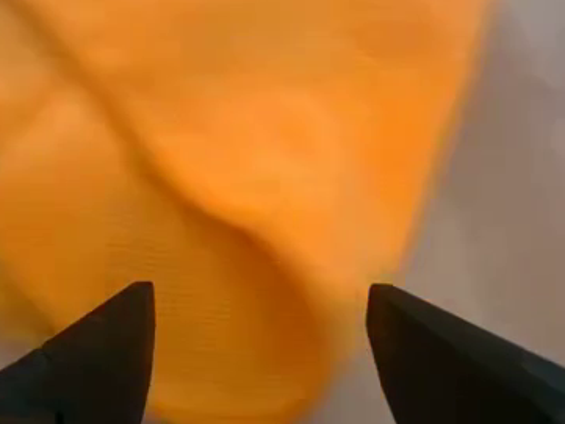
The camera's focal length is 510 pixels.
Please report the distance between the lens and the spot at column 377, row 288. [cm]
~10.9 cm
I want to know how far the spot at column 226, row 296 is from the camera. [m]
~0.136 m
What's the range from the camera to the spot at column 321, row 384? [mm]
~134 mm
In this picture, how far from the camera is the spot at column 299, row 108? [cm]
~16.7 cm
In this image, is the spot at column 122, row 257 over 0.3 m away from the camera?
no
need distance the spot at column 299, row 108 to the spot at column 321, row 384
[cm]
~8.5 cm
